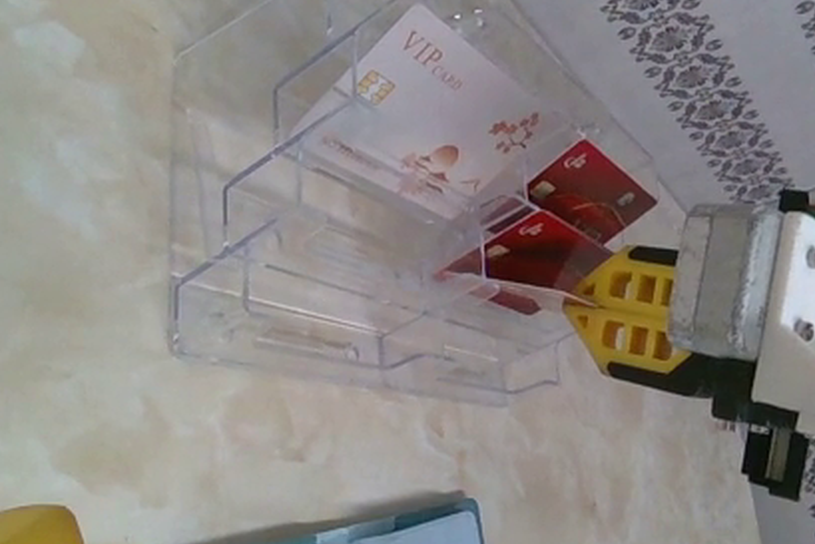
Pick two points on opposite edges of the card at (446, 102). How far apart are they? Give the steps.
Actual span ≈ 5.4 cm
Opposite edges: (371, 180), (488, 60)
Span in pixels = √((488 − 371)² + (180 − 60)²) = 168 px
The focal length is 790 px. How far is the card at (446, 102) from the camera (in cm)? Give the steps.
Depth = focal length × actual span / span in pixels = 790 × 5.4 / 168 = 25.4 cm
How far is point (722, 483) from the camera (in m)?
0.682
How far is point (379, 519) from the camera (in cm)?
28.7
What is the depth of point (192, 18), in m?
0.274
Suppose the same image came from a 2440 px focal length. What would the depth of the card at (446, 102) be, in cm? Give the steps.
Depth = focal length × actual span / span in pixels = 2440 × 5.4 / 168 = 78.4 cm
